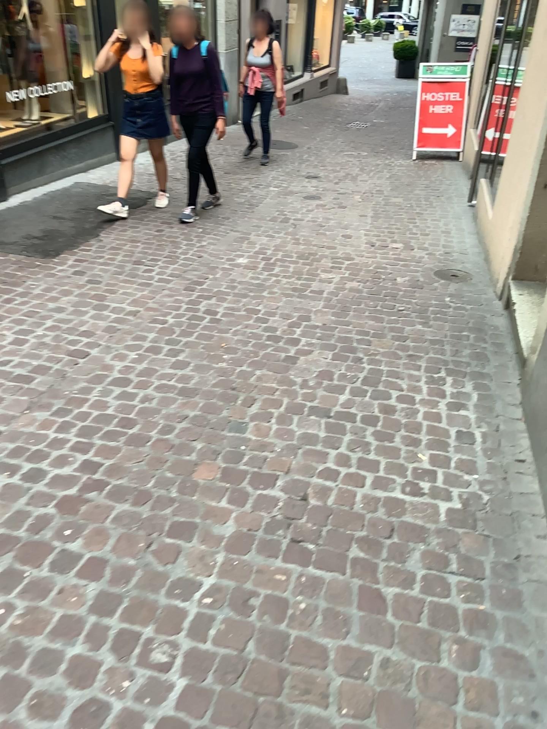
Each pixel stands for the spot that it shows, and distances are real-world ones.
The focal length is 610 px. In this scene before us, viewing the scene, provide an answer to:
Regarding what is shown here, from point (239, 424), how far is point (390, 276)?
2.10 metres

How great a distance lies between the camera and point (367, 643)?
65.2 inches

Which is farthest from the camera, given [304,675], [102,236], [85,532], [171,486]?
[102,236]

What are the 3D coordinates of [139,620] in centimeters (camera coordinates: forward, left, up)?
(170, 37, -74)

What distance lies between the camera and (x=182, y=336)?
3324 millimetres

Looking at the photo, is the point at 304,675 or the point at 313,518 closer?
the point at 304,675

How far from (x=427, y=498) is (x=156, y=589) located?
1.00 m

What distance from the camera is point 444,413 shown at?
106 inches

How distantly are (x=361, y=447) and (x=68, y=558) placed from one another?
1183mm

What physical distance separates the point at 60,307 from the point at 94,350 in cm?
61

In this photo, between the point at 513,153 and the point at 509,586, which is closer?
the point at 509,586

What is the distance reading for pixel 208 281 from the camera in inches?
159

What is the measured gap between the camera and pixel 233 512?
6.95 ft

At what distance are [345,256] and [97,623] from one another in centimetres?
342

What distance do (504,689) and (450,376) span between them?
1.64m

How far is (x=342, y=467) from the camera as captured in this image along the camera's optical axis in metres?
2.36

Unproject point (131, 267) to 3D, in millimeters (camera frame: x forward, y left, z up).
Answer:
(4195, 977, 615)

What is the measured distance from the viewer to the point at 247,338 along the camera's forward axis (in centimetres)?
331

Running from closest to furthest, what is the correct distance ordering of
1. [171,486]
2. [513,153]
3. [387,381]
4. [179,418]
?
[171,486] → [179,418] → [387,381] → [513,153]

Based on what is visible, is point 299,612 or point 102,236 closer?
point 299,612

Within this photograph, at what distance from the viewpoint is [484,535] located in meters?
2.03

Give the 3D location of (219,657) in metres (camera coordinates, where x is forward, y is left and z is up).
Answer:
(1.61, 0.14, -0.80)

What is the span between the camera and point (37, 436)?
2479 millimetres
